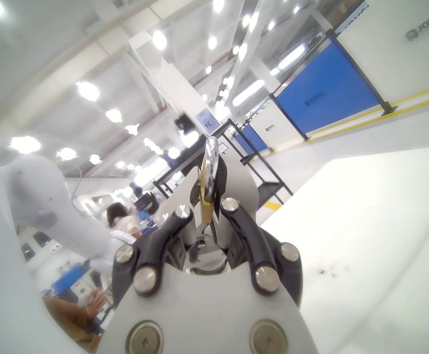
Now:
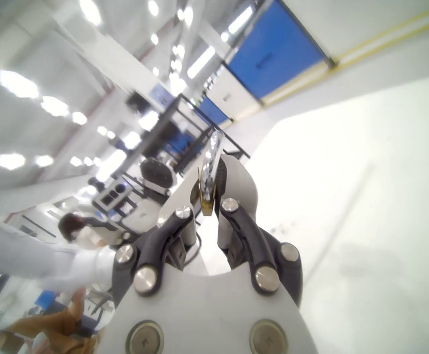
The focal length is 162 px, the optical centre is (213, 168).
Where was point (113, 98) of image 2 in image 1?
[164, 115]
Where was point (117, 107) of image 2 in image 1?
[166, 123]
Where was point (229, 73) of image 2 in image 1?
[276, 106]
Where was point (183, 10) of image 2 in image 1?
[239, 46]
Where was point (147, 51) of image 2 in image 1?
[201, 79]
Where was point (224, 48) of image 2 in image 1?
[273, 82]
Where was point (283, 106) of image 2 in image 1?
[329, 144]
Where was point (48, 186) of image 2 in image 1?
[92, 181]
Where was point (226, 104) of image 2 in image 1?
[267, 134]
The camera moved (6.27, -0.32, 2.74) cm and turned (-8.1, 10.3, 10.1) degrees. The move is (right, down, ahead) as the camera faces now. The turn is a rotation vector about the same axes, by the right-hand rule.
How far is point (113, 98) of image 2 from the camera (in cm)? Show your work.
In image 1: (164, 115)
Lens distortion: small
Without the rotation = (164, 115) rotated by (8.1, -10.3, -10.1) degrees = (114, 96)
Shift in y = 96 - 98 = -2 px, too small to triangulate
Depth by eye ~ 473.2 cm
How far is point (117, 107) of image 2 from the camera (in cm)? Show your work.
In image 1: (166, 123)
Lens distortion: small
Without the rotation = (166, 123) rotated by (8.1, -10.3, -10.1) degrees = (118, 106)
Shift in x = 118 - 117 = 1 px, too small to triangulate
Depth by eye ~ 482.2 cm
